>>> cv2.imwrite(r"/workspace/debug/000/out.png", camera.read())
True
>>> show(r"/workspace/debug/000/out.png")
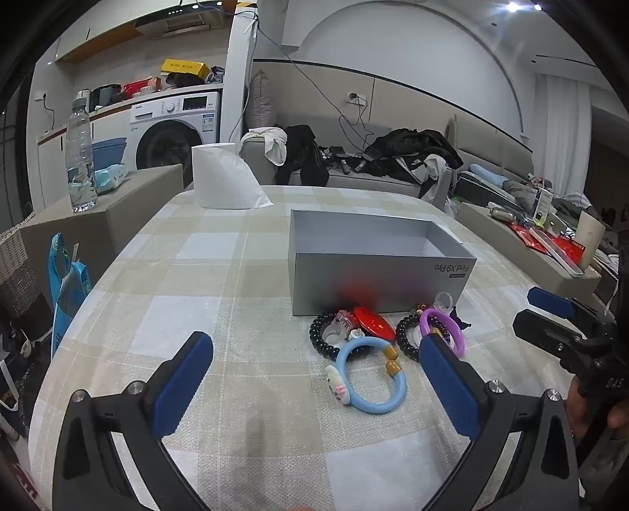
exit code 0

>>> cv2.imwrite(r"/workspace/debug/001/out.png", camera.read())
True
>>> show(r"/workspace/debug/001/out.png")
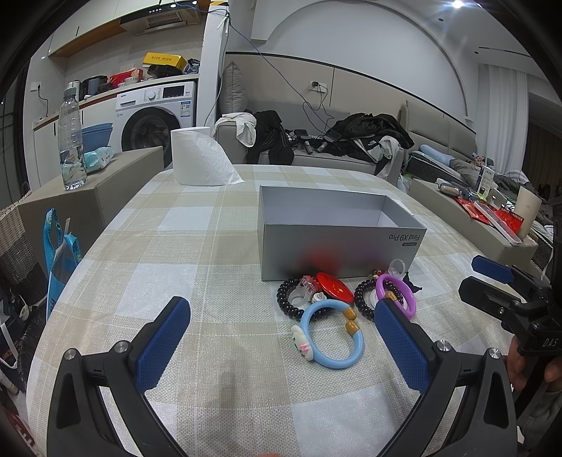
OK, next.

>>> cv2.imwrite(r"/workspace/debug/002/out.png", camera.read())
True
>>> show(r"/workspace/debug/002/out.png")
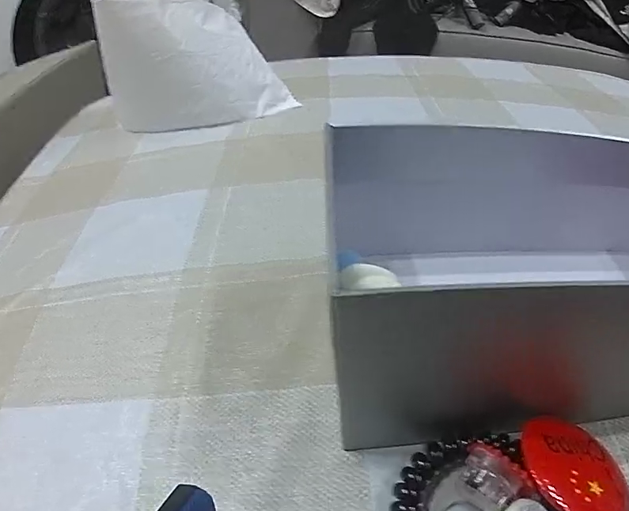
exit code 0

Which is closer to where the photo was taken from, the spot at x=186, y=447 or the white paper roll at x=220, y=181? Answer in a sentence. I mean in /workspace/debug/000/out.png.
It looks like the spot at x=186, y=447 is nearer.
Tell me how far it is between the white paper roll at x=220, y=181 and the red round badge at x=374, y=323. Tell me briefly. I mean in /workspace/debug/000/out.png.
Roughly 36.2 cm.
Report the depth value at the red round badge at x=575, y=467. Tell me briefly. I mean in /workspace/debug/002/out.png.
Depth: 11.1 cm.
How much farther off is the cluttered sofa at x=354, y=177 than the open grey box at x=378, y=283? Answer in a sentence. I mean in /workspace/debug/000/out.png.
It's 107.5 cm deeper.
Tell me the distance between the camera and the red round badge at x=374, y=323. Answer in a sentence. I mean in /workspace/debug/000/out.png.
Its depth is about 18.7 cm.
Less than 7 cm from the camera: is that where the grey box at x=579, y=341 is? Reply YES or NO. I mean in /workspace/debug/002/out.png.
NO
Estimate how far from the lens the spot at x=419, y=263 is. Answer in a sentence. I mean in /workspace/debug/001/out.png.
That's 25.6 cm.
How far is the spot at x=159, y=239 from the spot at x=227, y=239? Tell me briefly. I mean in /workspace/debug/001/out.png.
Just about 9.2 cm.
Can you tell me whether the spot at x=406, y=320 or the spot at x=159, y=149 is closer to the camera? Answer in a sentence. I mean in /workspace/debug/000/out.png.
That's the spot at x=406, y=320.
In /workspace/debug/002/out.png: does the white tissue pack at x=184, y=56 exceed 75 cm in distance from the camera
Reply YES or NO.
NO
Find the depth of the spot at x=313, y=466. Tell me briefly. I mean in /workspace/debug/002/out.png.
Around 13.6 cm.
